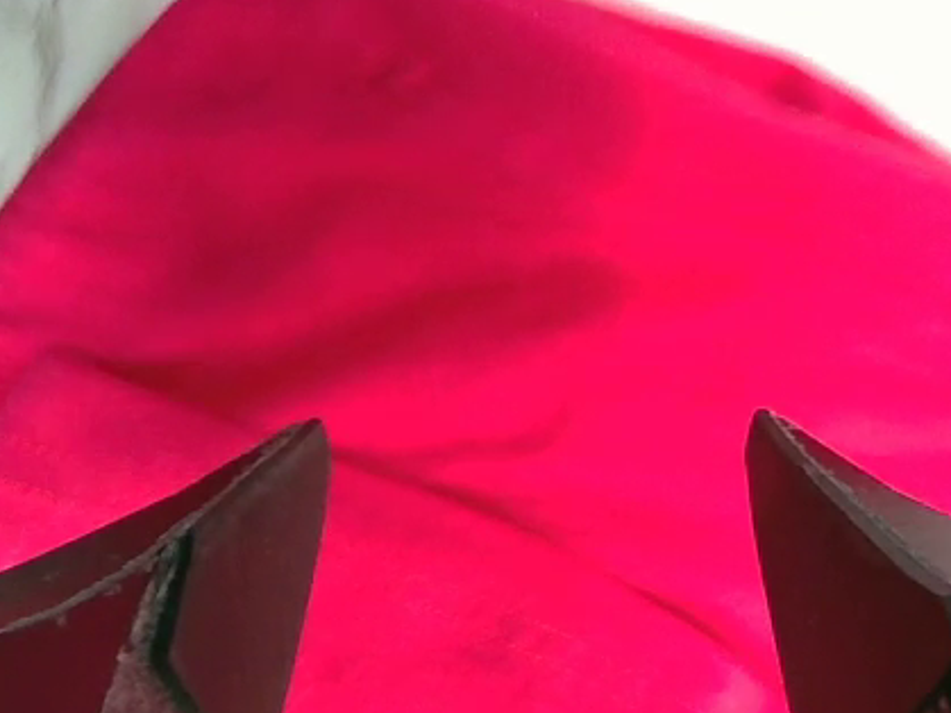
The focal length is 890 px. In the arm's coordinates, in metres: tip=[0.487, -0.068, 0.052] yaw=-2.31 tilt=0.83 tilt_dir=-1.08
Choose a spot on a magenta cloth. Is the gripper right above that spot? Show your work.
Magenta cloth: pixel (518, 228)
Where the gripper would land: (485, 411)
Error right in the picture: about 0.007 m
Error up in the picture: about 0.036 m
Picture right, in the arm's axes = (cos(yaw), sin(yaw)) = (cos(-2.31), sin(-2.31)) = (-0.674, -0.739)
Picture up, in the arm's axes = (-sin(yaw), cos(yaw)) = (0.739, -0.674)
Move = error right * picture right + error up * picture up = 0.007 * (-0.674, -0.739) + 0.036 * (0.739, -0.674) = (0.022, -0.029) m
Target = tip + move = (0.487, -0.068) + (0.022, -0.029) = (0.509, -0.097) m
Distance to move = sqrt(0.022^2 + (-0.029)^2) = 0.036 m
Lined up (within 0.02 m)? 0.036 >= 0.02, so no
